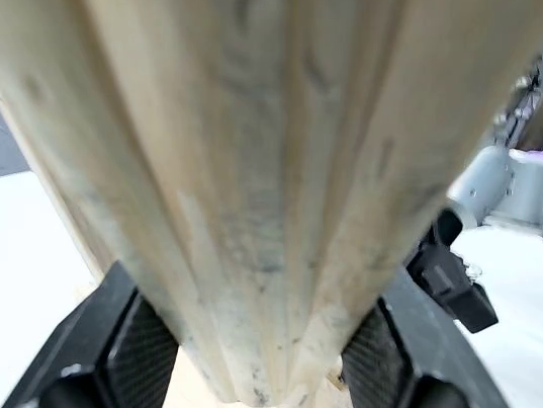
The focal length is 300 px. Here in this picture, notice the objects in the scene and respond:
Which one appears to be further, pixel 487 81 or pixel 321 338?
pixel 321 338

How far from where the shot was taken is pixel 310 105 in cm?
3.7

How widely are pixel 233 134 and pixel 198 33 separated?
11mm

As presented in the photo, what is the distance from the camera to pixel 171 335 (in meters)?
0.072

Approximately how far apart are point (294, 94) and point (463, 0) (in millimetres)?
19

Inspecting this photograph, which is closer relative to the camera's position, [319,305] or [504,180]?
[319,305]

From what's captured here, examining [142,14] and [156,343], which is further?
[156,343]

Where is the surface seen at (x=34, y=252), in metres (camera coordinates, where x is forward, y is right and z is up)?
(0.318, -0.250, -0.052)

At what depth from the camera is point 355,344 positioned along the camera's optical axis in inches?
2.66

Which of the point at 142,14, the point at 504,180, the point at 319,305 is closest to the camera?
the point at 142,14

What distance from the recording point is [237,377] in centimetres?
8.3

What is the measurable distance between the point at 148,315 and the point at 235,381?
39mm

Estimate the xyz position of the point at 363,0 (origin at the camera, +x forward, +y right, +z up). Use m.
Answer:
(0.032, 0.009, 0.020)

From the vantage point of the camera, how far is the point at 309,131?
1.52 inches

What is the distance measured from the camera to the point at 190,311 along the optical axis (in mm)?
63

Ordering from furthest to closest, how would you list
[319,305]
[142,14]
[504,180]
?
[504,180] > [319,305] > [142,14]

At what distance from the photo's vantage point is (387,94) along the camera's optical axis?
0.122ft

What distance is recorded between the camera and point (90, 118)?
3.8 cm

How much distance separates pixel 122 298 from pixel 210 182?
35mm

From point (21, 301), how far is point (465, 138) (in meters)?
0.348

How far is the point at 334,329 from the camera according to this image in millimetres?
65

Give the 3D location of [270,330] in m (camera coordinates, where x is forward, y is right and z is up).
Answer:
(0.064, 0.000, -0.027)
